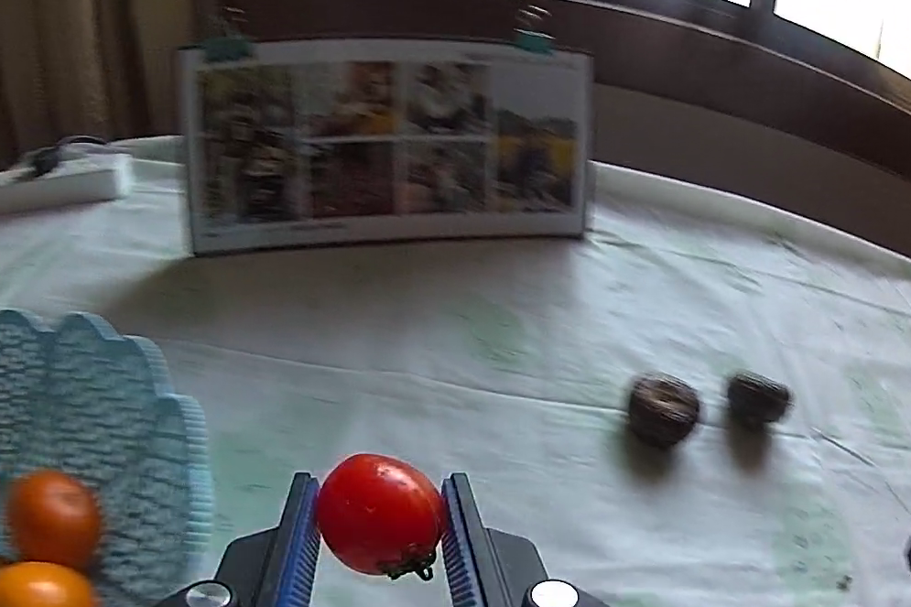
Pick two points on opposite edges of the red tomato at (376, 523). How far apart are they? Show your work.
Actual span ~ 2.5 cm
Opposite edges: (356, 571), (403, 462)
Apparent span = sqrt((403 - 356)**2 + (571 - 462)**2) = 119 px
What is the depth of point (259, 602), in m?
0.075
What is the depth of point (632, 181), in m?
0.454
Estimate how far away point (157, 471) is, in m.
0.187
